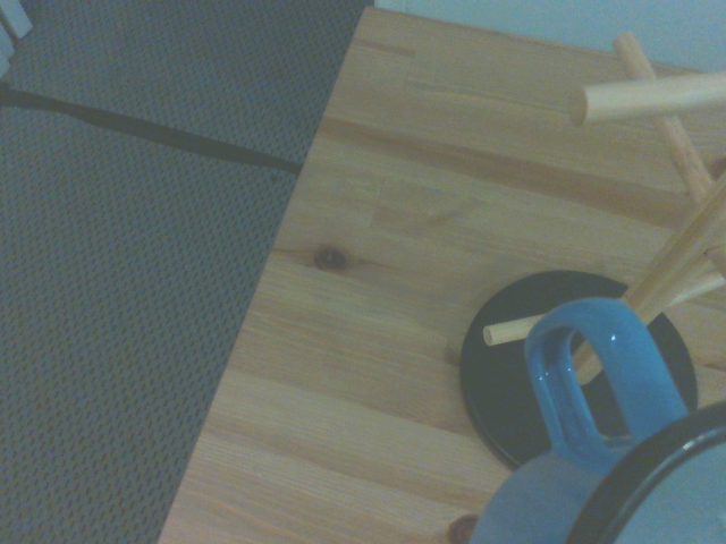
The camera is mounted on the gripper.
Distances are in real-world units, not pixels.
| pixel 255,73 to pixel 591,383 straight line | 1.362 m |
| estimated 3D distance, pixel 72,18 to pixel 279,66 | 0.552 m |
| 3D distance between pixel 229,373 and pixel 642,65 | 0.329 m |
